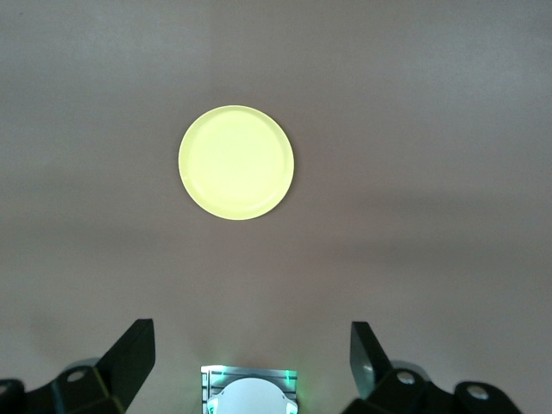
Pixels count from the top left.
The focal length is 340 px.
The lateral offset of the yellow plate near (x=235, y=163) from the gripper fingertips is 5.6 centimeters to the left.
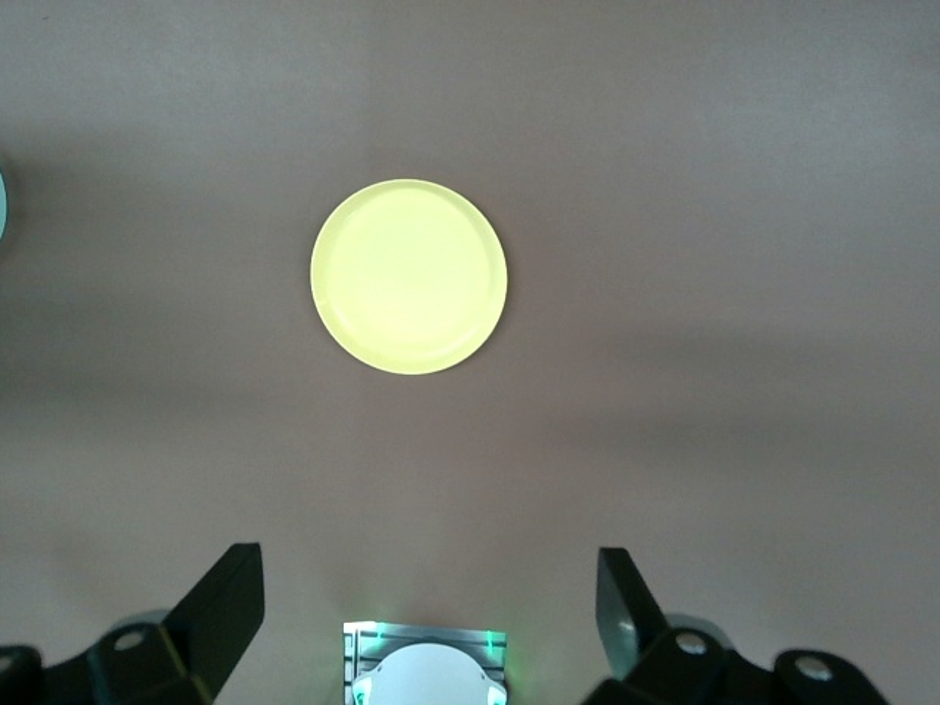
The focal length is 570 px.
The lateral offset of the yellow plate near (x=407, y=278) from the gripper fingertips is 4.9 centimeters to the left.
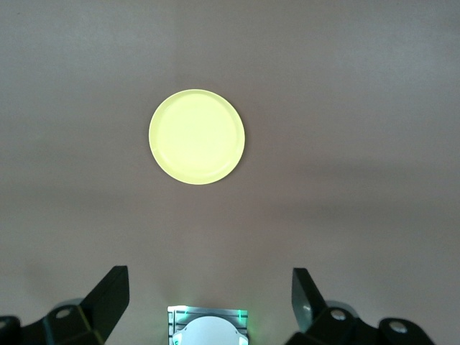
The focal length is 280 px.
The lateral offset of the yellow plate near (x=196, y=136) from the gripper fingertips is 5.5 centimeters to the left.
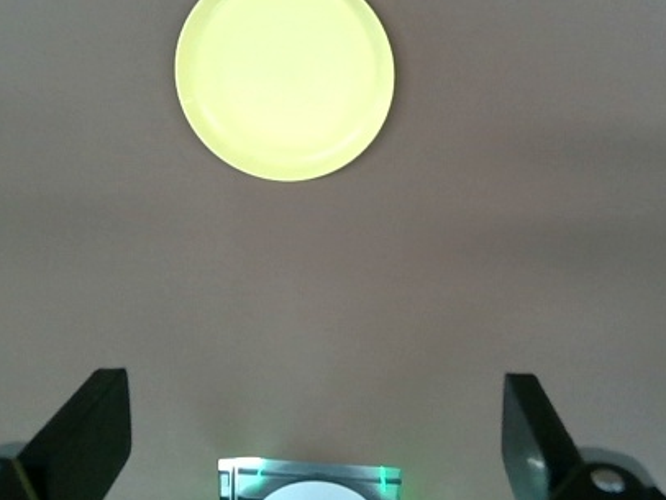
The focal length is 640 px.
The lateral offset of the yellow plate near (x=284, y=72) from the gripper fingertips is 5.5 centimeters to the left.
